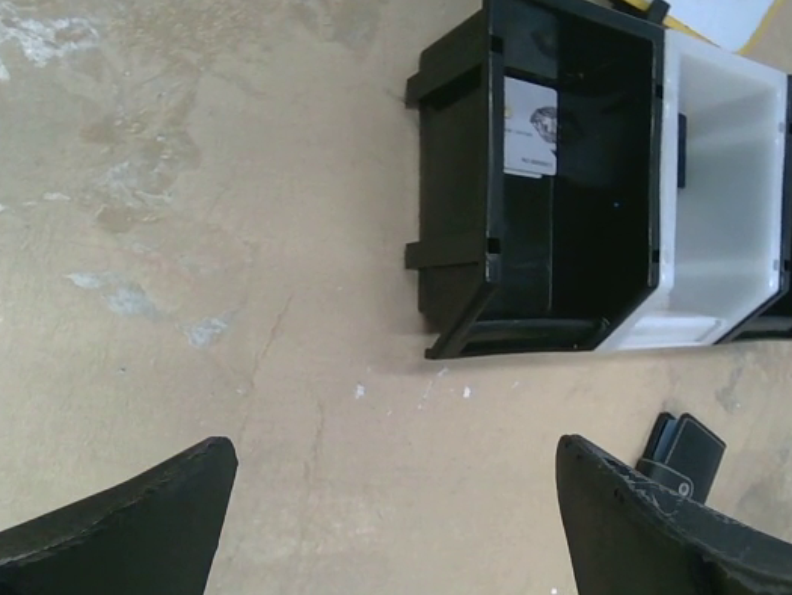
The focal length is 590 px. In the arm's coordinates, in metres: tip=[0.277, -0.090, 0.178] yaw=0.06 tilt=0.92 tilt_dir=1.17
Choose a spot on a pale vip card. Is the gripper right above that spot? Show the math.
Pale vip card: at (530, 103)
Where the gripper would land: (237, 387)
Error right in the picture ≈ 0.176 m
Error up in the picture ≈ 0.169 m
Picture right, in the arm's axes = (cos(yaw), sin(yaw)) = (cos(0.06), sin(0.06)) = (0.998, 0.060)
Picture up, in the arm's axes = (-sin(yaw), cos(yaw)) = (-0.060, 0.998)
Move = error right · picture right + error up · picture up = 0.176 · (0.998, 0.060) + 0.169 · (-0.060, 0.998) = (0.166, 0.179) m
Goal = tip + move = (0.277, -0.090) + (0.166, 0.179) = (0.443, 0.089) m
Length of the move = √(0.166² + 0.179²) = 0.244 m
Lined up (within 0.02 m)? 0.244 ≥ 0.02, so no
